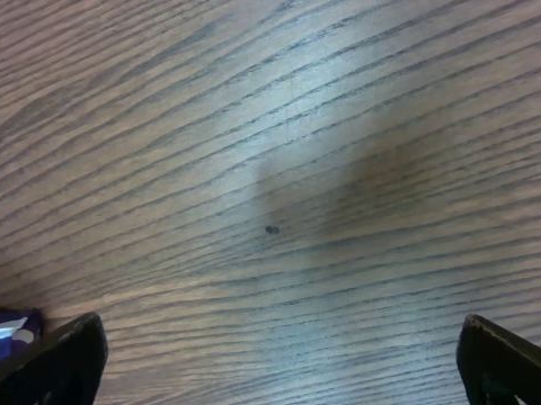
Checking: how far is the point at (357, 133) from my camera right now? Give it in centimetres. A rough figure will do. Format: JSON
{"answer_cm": 17}
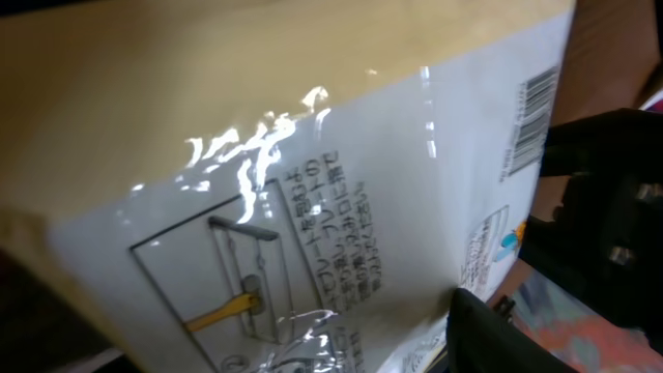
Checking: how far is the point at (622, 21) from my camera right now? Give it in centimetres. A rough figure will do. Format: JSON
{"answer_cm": 24}
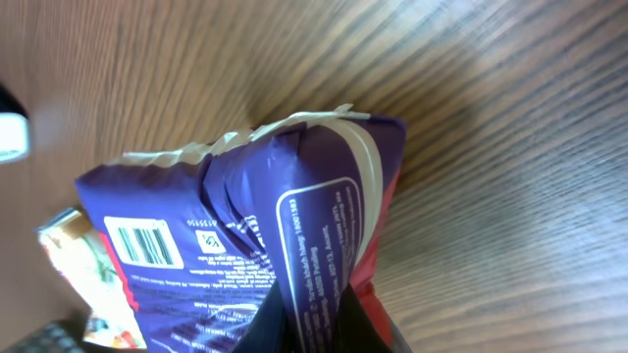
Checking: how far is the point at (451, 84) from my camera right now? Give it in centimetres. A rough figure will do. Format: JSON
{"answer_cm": 13}
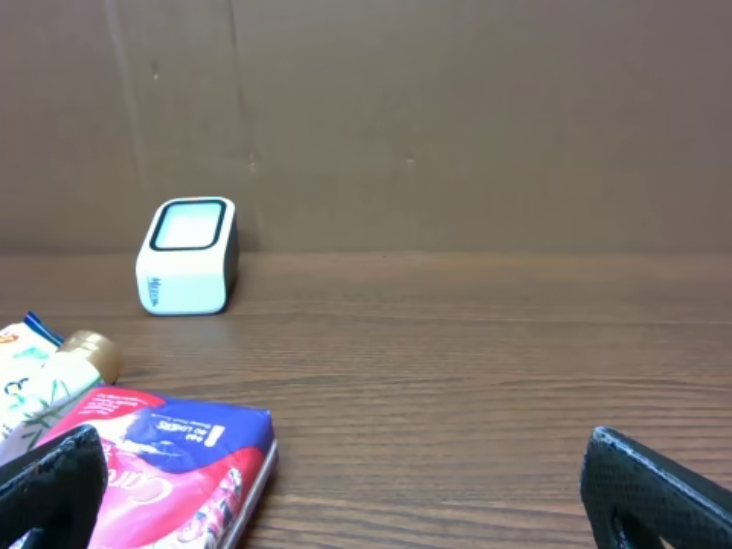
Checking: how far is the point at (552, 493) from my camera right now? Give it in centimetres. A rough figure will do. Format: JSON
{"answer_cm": 30}
